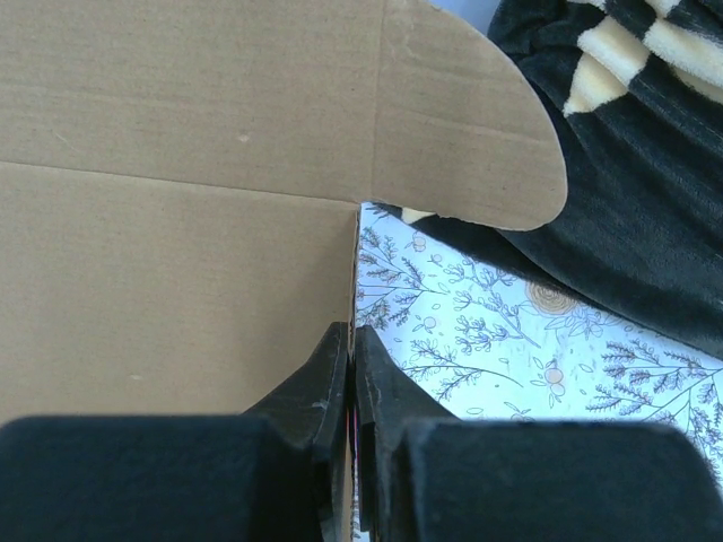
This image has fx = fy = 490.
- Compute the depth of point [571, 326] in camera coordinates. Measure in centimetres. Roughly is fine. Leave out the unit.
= 36
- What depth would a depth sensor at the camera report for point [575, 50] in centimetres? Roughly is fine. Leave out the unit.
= 31
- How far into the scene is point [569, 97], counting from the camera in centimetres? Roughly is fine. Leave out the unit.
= 30
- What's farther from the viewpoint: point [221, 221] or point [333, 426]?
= point [221, 221]
